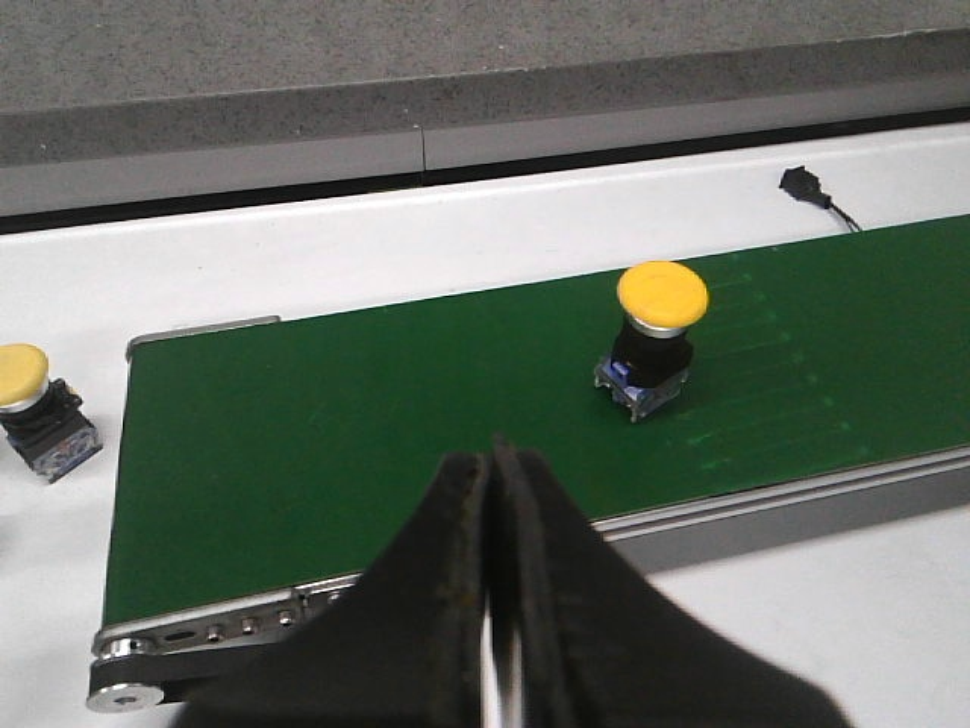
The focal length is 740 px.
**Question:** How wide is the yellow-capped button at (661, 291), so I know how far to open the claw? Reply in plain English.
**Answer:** I'd put it at 0.037 metres.

